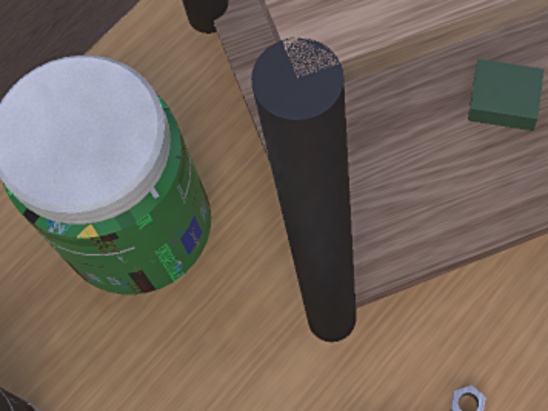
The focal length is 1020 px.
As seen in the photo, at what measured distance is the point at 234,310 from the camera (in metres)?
0.43

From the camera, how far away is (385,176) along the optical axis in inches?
17.27

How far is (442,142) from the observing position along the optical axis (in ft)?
1.45

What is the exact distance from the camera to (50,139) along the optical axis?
1.174ft
